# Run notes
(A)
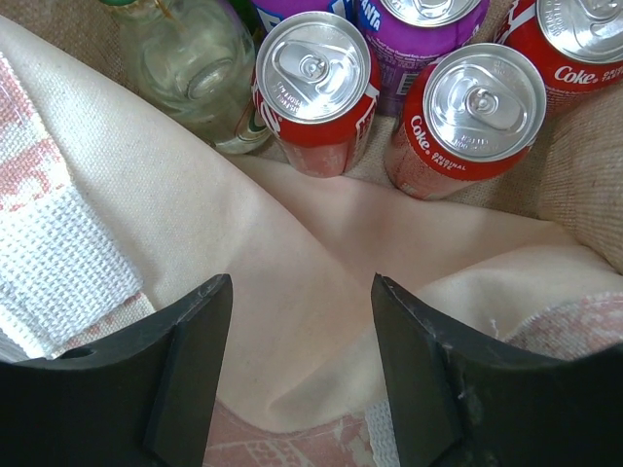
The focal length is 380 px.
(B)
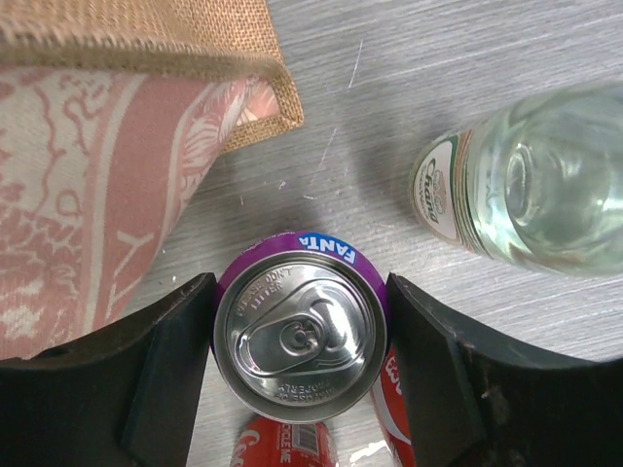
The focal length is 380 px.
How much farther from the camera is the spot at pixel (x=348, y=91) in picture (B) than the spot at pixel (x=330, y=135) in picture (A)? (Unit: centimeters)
3.8
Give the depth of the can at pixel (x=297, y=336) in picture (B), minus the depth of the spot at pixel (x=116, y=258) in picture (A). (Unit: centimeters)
-2.9
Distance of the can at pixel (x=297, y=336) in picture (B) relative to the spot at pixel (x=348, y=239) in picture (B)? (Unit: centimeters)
11.1
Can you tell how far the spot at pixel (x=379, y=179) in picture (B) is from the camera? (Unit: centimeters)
22.7
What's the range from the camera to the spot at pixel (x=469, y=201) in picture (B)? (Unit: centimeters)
13.9
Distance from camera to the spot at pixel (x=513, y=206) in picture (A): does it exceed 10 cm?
yes
